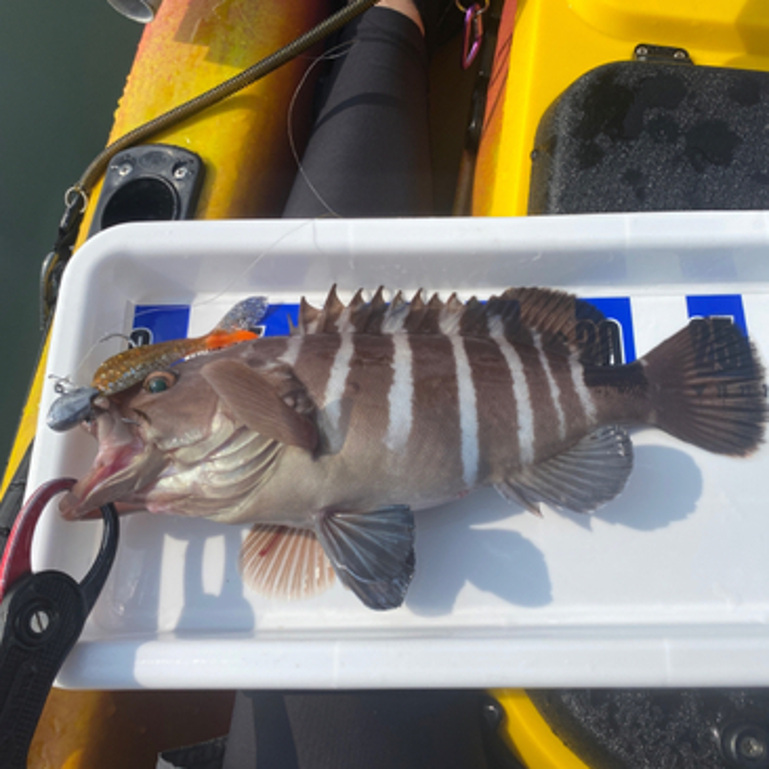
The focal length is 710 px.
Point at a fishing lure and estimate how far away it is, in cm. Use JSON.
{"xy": [152, 362], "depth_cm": 30.3}
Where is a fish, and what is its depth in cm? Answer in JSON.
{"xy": [406, 427], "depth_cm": 27.8}
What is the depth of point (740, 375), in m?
0.31
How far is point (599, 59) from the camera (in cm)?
37.6
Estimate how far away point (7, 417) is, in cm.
55.1
